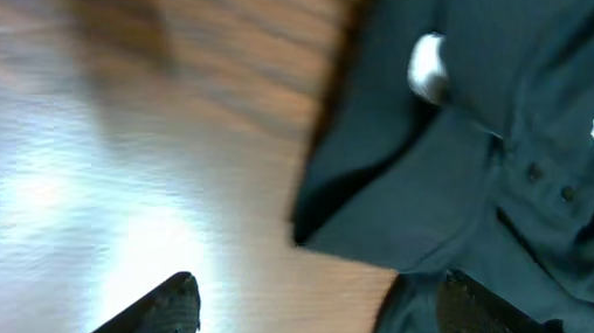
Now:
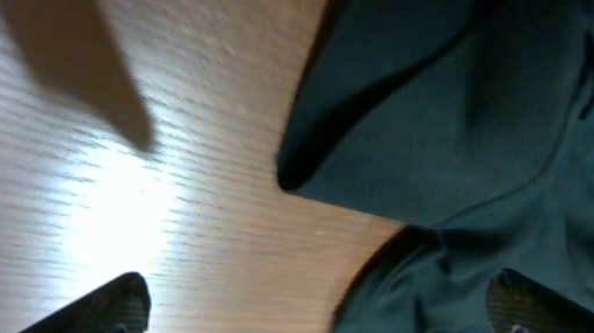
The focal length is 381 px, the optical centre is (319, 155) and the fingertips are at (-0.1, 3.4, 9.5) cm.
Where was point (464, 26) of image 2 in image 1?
[410, 136]
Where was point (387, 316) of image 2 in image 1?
out of view
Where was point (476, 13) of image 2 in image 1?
[416, 127]
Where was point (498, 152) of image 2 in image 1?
[446, 209]
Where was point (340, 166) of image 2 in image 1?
[339, 226]
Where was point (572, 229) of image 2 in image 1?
[542, 251]
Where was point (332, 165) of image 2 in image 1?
[333, 226]
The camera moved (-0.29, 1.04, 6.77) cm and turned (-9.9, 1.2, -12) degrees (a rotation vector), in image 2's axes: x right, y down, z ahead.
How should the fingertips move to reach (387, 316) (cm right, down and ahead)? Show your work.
In image 1: out of view, so can't triangulate
Estimated depth ≈ 20.0 cm
Right of the camera = (x - centre x) × depth / focal length = (387 - 319) × 20.0 / 381 = 3.6 cm
Down from the camera = (y - centre y) × depth / focal length = (316 - 155) × 20.0 / 381 = 8.5 cm
From the fingertips = (right, down, depth) - fingertips = (3.6, 8.5, 20.0) - (-0.1, 3.4, 9.5) = (3.7, 5.1, 10.5) cm
Between the fingers? no
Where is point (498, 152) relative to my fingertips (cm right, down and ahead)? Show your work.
In image 1: (446, 209)
Lens distortion: small
With the camera's turn undone = (446, 209) rotated by (9.9, -1.2, 12) degrees = (429, 167)
Parallax in x = 429 - 498 = -69 px
Pixels from centre = 429 - 319 = 110 px
Depth = (focal length × move right - pixels from centre × move ahead) / parallax = (381 × (-0.29) - 110 × 6.77) / (-69) = (-110.49 - 744.7) / (-69) = -855.19 / (-69) = 12.4 cm
Right of the camera = (x - centre x) × depth / focal length = (498 - 319) × 12.4 / 381 = 5.8 cm
Down from the camera = (y - centre y) × depth / focal length = (152 - 155) × 12.4 / 381 = -0.1 cm
From the fingertips = (right, down, depth) - fingertips = (5.8, -0.1, 12.4) - (-0.1, 3.4, 9.5) = (5.9, -3.5, 2.9) cm
Between the fingers? no
